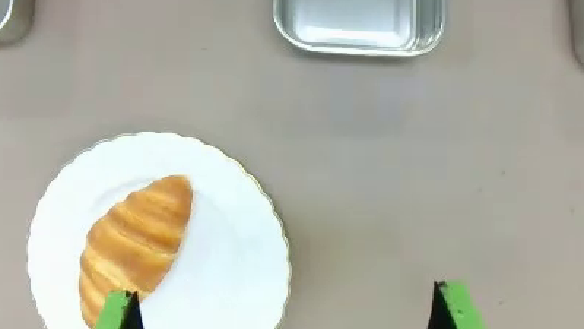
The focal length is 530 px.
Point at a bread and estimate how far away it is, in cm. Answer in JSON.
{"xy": [132, 246], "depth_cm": 38.3}
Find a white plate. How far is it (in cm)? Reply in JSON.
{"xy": [212, 313], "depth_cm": 42.0}
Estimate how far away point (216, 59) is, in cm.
42.5
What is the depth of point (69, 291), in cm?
42.1
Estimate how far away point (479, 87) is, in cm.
41.7
